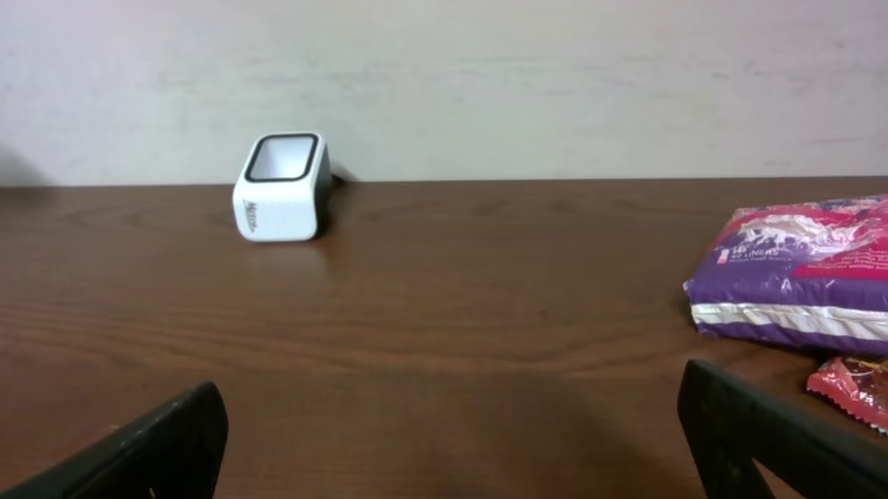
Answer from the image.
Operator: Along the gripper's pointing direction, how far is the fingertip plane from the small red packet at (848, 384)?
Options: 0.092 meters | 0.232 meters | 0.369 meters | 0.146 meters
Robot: 0.146 meters
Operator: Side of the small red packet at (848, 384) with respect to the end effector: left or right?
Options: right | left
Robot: right
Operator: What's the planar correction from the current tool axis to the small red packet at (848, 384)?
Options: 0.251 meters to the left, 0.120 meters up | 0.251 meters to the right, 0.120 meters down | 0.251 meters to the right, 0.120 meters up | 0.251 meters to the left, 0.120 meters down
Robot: 0.251 meters to the right, 0.120 meters down
